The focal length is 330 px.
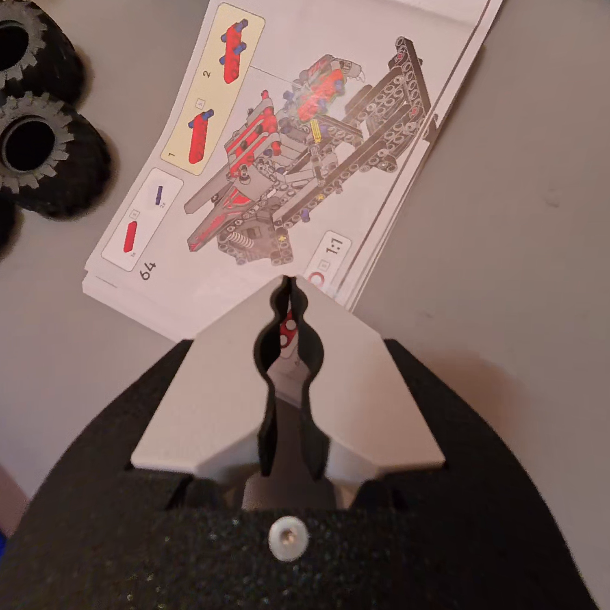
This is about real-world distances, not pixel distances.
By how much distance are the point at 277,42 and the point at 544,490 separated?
22.8 cm

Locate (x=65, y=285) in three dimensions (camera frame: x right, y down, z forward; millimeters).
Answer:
(-124, -10, 163)

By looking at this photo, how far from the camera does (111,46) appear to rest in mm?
185

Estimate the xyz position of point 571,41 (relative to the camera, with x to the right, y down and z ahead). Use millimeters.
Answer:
(125, -125, 165)

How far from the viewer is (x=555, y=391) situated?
140mm

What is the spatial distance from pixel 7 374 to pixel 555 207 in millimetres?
272

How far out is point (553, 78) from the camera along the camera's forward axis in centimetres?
16.3

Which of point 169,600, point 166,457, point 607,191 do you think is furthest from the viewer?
point 607,191

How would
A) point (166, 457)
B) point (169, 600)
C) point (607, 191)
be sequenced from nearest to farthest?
point (169, 600) → point (166, 457) → point (607, 191)

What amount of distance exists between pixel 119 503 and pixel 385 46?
0.194 meters

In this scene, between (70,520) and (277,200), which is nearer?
(70,520)

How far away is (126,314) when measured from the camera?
0.158 m

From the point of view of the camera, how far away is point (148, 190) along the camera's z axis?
0.167 m

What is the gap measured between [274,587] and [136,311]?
0.470 feet

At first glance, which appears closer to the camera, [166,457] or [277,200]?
[166,457]

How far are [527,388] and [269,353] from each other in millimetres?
112

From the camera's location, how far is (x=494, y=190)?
15.6 cm

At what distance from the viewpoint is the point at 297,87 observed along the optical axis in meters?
0.159

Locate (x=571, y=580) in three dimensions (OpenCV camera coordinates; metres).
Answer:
(0.039, 0.041, 0.050)

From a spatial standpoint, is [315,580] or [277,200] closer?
[315,580]

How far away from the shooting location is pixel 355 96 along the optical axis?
155 mm

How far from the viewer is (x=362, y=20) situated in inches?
6.20

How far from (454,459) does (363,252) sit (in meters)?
0.103
